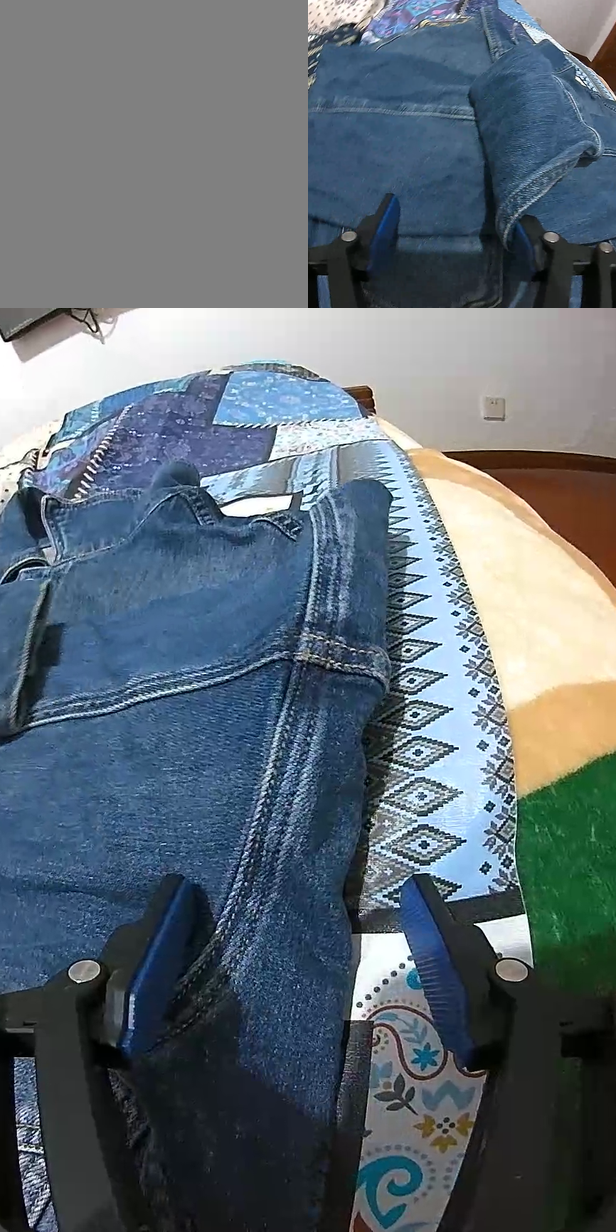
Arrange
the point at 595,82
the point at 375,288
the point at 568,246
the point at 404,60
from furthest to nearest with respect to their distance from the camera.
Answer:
1. the point at 595,82
2. the point at 404,60
3. the point at 375,288
4. the point at 568,246

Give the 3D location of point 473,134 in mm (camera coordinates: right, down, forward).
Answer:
(10, -16, 169)

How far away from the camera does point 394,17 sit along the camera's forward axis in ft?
1.102

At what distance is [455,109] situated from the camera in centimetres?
18.1

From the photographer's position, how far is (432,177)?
0.144 meters

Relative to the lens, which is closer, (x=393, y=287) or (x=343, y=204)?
(x=393, y=287)

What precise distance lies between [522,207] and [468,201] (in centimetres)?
4.8

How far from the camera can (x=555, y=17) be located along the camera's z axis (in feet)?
4.143

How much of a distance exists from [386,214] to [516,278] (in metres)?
0.096

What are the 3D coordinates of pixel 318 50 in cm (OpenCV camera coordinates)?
(-24.2, -17.7, 23.7)

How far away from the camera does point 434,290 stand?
0.344 ft

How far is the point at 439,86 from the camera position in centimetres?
19.3

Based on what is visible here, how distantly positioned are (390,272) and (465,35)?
0.883ft

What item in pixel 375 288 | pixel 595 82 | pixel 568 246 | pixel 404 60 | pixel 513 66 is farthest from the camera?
pixel 595 82

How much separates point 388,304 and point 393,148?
0.116 m

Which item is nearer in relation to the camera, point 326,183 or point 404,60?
point 326,183

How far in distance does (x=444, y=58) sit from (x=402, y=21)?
0.221m

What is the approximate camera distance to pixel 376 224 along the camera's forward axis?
8.1 cm

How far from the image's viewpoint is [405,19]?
331 millimetres

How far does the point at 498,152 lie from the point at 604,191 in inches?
5.39

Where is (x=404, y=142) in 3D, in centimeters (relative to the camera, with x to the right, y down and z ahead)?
(-4.6, -0.9, 15.5)

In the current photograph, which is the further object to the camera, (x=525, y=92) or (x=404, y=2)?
(x=404, y=2)

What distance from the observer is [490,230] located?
13.4cm
